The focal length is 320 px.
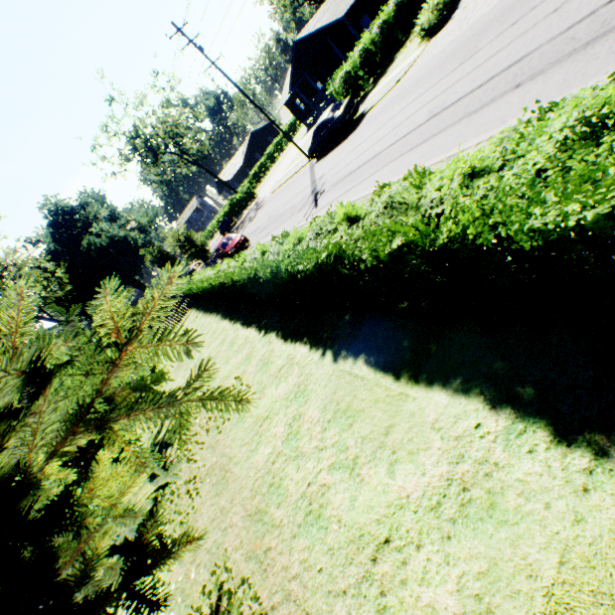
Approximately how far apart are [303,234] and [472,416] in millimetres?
4726

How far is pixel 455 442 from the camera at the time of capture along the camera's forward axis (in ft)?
11.6

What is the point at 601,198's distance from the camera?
79.2 inches

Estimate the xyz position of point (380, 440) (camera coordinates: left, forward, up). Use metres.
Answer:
(-0.99, 4.34, -1.81)

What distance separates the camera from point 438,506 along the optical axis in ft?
10.8

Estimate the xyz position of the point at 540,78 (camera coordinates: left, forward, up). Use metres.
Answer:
(-4.74, 6.35, 4.64)

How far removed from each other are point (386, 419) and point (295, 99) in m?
49.2

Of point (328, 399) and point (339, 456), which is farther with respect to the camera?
point (328, 399)

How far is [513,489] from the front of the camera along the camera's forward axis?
2875mm

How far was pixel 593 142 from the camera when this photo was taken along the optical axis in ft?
7.51

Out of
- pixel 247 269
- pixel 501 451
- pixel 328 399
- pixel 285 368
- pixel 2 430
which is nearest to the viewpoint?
pixel 2 430

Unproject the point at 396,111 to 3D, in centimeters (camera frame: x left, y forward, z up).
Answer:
(-379, 1332, 828)

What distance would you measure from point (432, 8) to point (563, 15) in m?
12.7

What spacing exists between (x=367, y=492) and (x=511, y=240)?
3.35 meters

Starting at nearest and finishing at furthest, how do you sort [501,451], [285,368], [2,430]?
[2,430] → [501,451] → [285,368]

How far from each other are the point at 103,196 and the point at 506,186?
84.2m

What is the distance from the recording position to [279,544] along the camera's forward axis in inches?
184

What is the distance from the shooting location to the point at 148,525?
2.49 meters

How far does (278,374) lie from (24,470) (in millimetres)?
5697

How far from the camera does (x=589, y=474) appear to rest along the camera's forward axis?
2540mm

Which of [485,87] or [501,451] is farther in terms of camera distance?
[485,87]

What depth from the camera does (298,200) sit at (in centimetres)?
1917

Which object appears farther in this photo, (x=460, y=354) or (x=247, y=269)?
(x=247, y=269)
